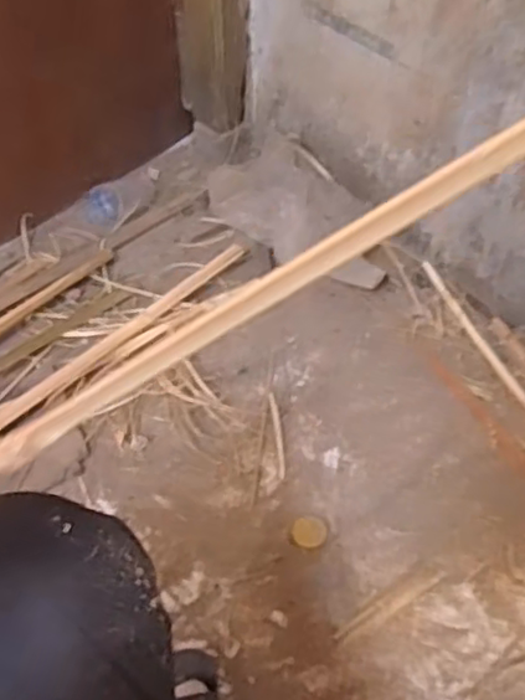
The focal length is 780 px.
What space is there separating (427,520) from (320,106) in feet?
2.00

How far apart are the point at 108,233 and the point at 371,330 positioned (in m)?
0.43

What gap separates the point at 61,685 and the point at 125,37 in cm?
94.0

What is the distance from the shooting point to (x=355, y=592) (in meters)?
0.88

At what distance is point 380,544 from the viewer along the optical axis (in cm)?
91.4

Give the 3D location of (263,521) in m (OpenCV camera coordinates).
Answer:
(0.001, 0.201, 0.928)

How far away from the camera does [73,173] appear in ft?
3.91

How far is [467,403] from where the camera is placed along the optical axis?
1.02 m

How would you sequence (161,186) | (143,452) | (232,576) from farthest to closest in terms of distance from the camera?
(161,186)
(143,452)
(232,576)

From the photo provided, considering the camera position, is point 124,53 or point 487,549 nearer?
point 487,549

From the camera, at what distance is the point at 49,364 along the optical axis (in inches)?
41.04

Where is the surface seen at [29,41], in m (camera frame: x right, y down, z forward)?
(-0.312, -0.413, 1.018)

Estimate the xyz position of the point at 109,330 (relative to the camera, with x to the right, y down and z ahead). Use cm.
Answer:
(-21.0, -2.7, 106.8)

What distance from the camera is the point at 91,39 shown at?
1.08m

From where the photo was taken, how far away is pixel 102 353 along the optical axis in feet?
3.44

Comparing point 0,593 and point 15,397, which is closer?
point 0,593

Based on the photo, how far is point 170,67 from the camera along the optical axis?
48.42 inches

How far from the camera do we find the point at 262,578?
891 mm

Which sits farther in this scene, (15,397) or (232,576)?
(15,397)

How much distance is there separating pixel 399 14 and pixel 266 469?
580 millimetres

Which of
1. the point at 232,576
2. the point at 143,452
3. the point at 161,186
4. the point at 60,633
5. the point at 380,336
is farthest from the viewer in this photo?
the point at 161,186

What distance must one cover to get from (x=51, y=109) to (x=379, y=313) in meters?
0.55

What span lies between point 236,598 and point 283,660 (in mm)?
82
